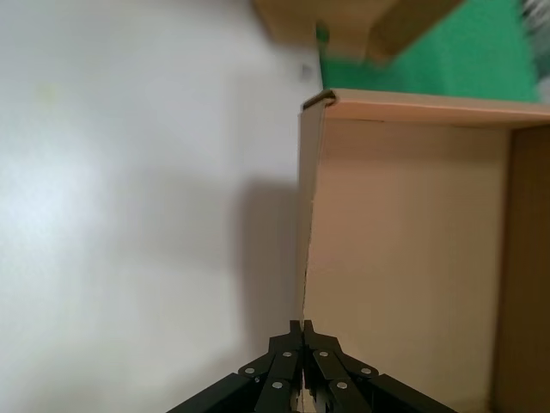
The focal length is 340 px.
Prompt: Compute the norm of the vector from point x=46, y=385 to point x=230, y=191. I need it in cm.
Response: 19.1

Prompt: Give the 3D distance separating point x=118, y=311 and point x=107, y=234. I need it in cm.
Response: 5.8

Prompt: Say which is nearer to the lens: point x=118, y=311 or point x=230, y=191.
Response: point x=118, y=311

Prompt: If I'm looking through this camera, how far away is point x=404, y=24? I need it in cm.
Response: 39.0

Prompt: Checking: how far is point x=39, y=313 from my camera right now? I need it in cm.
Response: 22.5

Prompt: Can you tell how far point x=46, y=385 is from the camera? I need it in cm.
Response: 22.1

